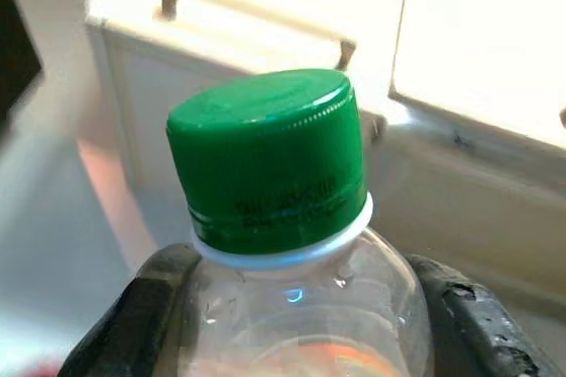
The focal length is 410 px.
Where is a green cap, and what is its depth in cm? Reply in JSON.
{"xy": [268, 158], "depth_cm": 5.8}
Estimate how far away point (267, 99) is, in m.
0.06
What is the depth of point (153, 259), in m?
0.08
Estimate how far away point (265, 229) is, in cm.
6.2
